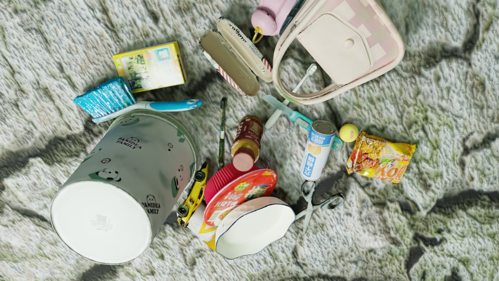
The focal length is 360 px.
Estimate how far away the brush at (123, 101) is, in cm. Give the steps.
Edges: (91, 115), (201, 100)
True size across the view ≈ 22.9 cm
Size in pixels = √((201 − 91)² + (115 − 100)²) = 111 px
Distance from the camera = focal length × true size / size in pixels = 360 × 22.9 / 111 = 74.3 cm
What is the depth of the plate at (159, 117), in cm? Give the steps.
Edges: (114, 119), (198, 155)
True size across the view ≈ 21.9 cm
Size in pixels = √((198 − 114)² + (155 − 119)²) = 91 px
Distance from the camera = focal length × true size / size in pixels = 360 × 21.9 / 91 = 86.6 cm
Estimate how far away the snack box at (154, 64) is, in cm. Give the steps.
Edges: (118, 75), (182, 61)
True size across the view ≈ 14.0 cm
Size in pixels = √((182 − 118)² + (75 − 61)²) = 66 px
Distance from the camera = focal length × true size / size in pixels = 360 × 14.0 / 66 = 76.4 cm
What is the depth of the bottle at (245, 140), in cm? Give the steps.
Edges: (255, 116), (239, 170)
True size across the view ≈ 11.7 cm
Size in pixels = √((255 − 239)² + (170 − 116)²) = 56 px
Distance from the camera = focal length × true size / size in pixels = 360 × 11.7 / 56 = 75.2 cm
